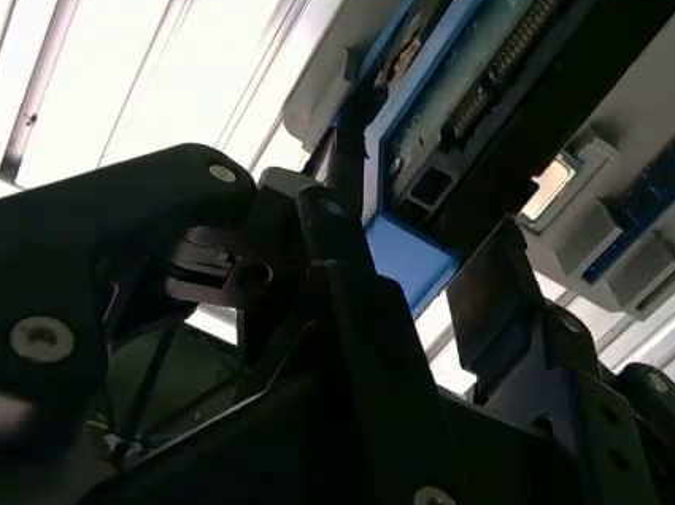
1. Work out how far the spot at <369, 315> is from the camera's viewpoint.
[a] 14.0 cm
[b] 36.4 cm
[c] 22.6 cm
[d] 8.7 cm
d
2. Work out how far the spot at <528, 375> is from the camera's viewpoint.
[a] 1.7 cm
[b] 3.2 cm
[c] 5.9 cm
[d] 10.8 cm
d
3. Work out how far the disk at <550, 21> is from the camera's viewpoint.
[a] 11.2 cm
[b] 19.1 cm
a
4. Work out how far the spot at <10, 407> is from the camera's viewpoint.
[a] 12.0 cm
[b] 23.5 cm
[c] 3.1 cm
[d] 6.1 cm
d
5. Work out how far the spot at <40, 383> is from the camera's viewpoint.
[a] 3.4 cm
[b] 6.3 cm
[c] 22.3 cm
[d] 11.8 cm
b
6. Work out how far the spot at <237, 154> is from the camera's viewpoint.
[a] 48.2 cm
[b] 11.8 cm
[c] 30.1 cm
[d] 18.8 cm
c
